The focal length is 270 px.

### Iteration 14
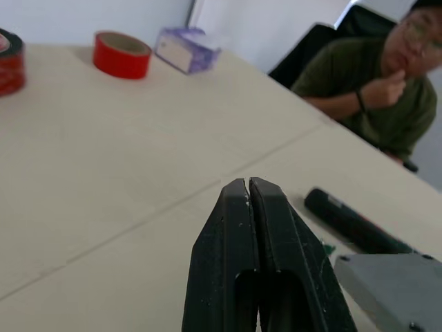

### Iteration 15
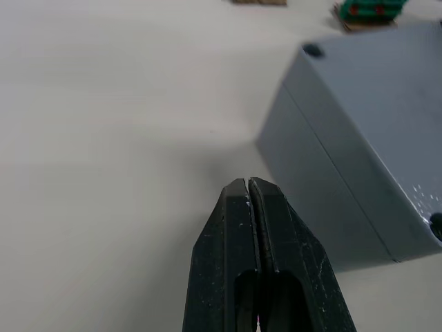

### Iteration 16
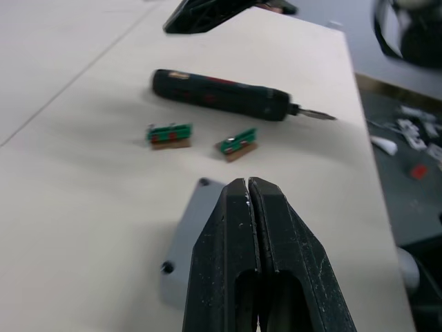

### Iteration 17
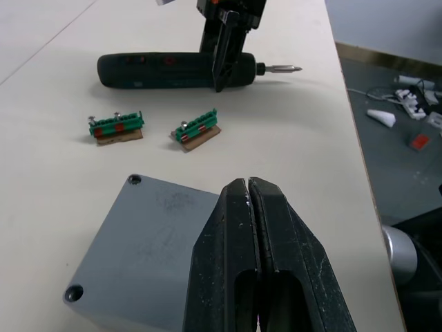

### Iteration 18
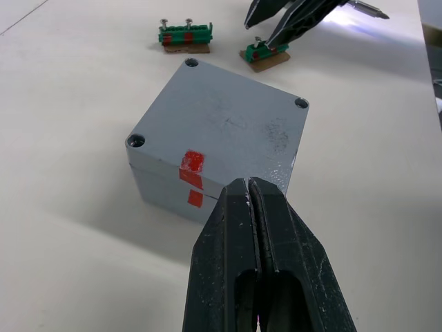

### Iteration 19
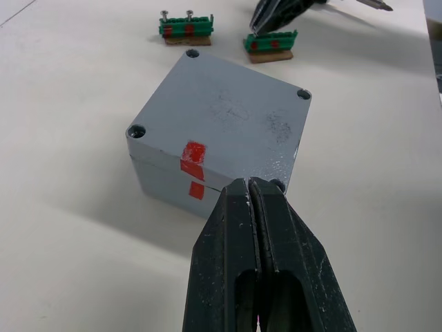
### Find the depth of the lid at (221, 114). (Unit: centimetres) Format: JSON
{"result_cm": 13.2}

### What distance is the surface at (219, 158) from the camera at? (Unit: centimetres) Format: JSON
{"result_cm": 11.9}

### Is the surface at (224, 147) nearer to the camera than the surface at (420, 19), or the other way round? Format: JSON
{"result": "surface at (224, 147)"}

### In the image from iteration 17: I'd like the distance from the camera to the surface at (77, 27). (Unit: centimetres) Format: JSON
{"result_cm": 37.0}

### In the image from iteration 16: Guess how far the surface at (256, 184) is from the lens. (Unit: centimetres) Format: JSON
{"result_cm": 8.3}

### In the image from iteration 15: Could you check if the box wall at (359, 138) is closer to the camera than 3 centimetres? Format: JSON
{"result": false}

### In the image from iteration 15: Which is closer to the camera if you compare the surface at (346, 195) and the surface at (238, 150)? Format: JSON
{"result": "surface at (346, 195)"}

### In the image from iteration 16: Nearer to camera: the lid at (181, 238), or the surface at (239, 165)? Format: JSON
{"result": "lid at (181, 238)"}

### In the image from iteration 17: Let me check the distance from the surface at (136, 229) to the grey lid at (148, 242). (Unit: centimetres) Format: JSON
{"result_cm": 1.0}

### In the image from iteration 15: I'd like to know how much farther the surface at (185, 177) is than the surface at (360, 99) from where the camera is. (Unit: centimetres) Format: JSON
{"result_cm": 3.5}

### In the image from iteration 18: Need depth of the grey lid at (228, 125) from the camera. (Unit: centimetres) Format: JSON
{"result_cm": 13.4}

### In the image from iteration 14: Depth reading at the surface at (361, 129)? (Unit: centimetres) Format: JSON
{"result_cm": 87.4}

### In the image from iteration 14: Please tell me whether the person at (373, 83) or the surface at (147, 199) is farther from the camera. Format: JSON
{"result": "person at (373, 83)"}

